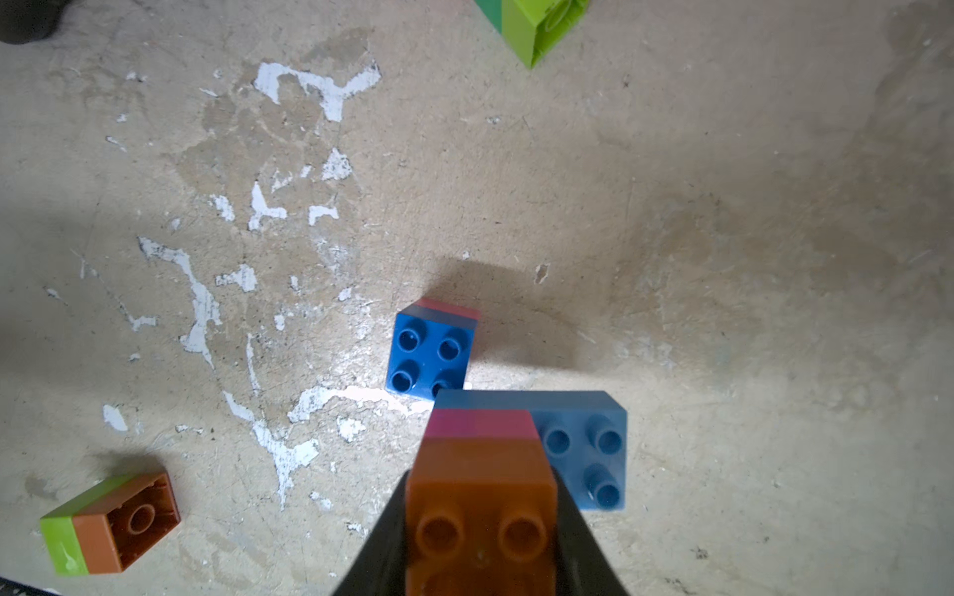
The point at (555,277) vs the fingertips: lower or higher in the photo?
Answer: Higher
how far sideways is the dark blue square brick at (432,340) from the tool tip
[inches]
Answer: Left by 0.7 in
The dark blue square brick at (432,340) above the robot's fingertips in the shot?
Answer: Yes
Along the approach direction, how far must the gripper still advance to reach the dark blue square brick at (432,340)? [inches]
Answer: 1.9 in
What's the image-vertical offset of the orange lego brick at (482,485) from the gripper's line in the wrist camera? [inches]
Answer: Up by 1.0 in
